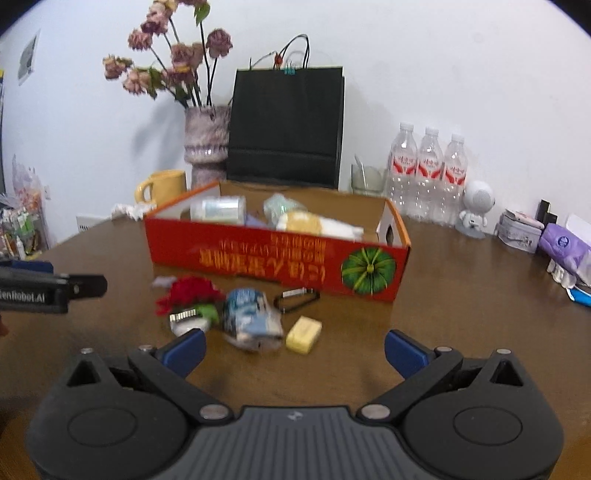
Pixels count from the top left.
is the point at [365, 336] further away than 15 in from cam
(yes/no)
No
If I'm looking through this camera, how far away is the point at [318, 343]?
I'd say 9.5 in.
Please report the distance between the lens and the point at [241, 75].
Maybe 20.2 in.
